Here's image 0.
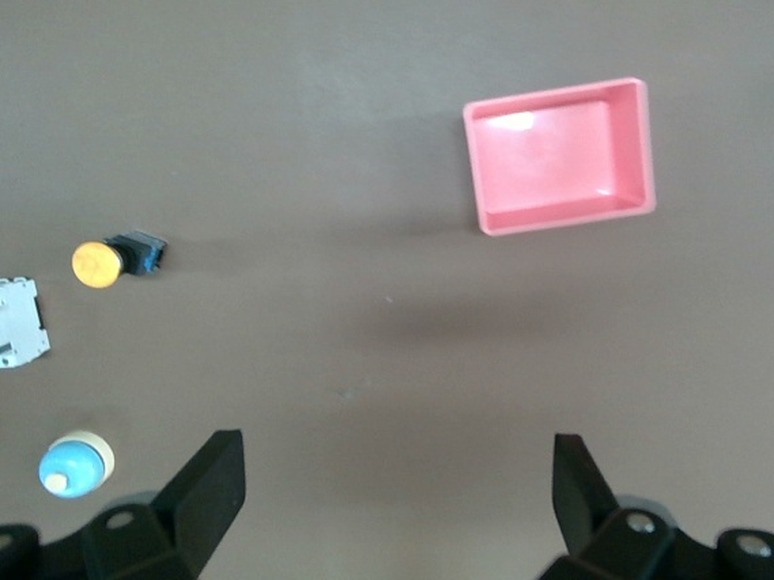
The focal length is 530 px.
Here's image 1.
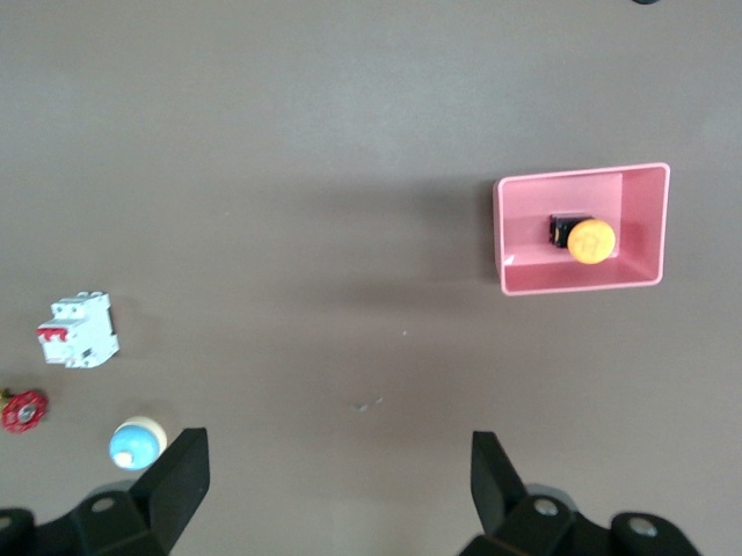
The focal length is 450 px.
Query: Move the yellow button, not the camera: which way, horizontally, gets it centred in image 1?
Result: left
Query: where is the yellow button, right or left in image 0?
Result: left
